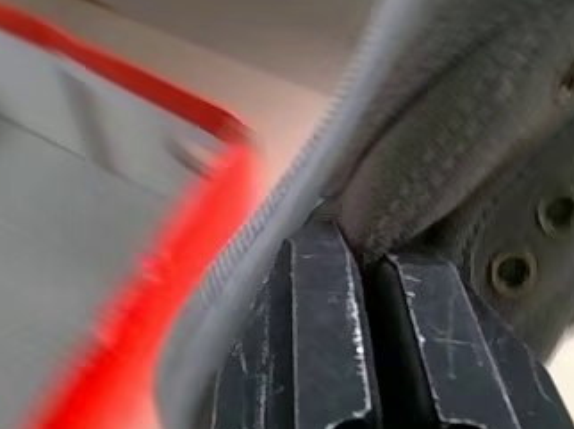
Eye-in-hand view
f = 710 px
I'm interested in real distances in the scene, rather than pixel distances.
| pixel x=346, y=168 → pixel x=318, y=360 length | 3.8 centimetres |
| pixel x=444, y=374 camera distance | 6.6 centimetres |
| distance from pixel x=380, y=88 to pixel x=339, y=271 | 2.7 centimetres |
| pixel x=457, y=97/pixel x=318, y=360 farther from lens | pixel x=457, y=97 |
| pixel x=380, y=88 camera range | 9.6 centimetres |
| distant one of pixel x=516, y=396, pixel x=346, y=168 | pixel x=346, y=168 |
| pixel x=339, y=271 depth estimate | 8.5 centimetres |
